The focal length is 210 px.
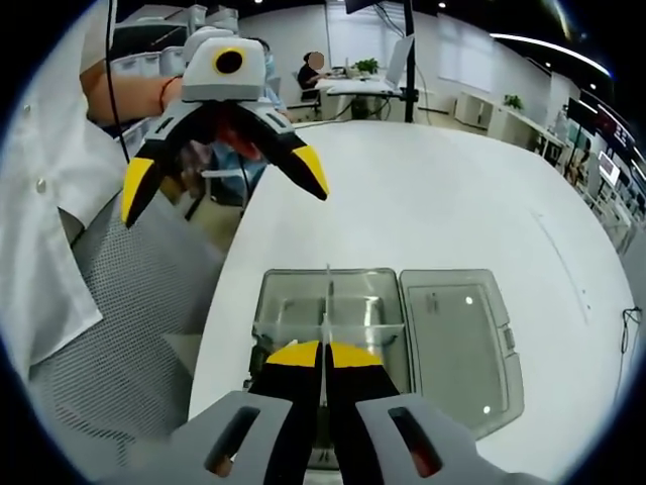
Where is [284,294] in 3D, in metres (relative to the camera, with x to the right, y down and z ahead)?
(-0.039, 0.046, 0.203)

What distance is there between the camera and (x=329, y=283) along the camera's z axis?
19.2 cm

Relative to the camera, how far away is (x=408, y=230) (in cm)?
27.0

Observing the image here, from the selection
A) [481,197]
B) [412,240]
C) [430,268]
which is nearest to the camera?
[430,268]

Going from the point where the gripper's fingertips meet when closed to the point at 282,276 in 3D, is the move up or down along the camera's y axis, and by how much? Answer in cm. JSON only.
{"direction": "up", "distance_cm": 3.6}

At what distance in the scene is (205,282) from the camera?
0.761ft

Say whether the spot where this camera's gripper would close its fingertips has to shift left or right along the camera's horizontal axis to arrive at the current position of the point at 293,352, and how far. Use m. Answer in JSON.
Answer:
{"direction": "left", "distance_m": 0.019}

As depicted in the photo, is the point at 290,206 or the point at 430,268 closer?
the point at 430,268

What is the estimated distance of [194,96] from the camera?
12.9 cm

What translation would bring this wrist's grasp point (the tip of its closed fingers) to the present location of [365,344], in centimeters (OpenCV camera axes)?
(3.4, 2.5, 4.9)

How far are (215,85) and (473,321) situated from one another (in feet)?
1.043

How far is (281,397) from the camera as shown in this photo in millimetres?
58

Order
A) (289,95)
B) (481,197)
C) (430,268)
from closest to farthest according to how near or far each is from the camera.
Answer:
(430,268)
(481,197)
(289,95)

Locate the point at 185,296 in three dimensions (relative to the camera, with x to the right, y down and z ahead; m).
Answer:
(-0.157, 0.056, 0.201)

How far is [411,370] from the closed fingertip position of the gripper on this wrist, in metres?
0.065

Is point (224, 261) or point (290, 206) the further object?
point (290, 206)

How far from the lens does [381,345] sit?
0.173 metres

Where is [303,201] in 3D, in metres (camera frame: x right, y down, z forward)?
(-0.032, -0.072, 0.328)

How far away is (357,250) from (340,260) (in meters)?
0.026

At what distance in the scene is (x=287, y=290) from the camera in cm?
20.0

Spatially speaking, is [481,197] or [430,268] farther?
[481,197]

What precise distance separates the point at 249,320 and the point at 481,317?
0.233 meters

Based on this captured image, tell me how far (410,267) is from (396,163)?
0.265 metres

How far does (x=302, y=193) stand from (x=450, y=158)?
378 millimetres

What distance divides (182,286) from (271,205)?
0.186 m

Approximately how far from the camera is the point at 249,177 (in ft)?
2.699

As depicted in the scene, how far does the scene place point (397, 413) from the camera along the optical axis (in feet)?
0.168
